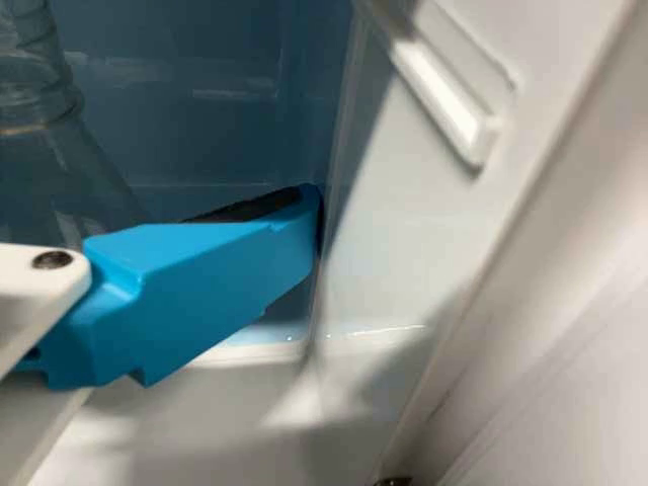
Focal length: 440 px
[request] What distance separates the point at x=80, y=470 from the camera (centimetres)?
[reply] 17.0
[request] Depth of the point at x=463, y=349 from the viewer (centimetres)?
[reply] 8.1
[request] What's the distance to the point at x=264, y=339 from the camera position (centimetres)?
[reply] 21.6
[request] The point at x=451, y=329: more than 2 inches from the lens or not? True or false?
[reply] True
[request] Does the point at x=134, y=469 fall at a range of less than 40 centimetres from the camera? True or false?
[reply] True
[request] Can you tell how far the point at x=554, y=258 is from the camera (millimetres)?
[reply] 64
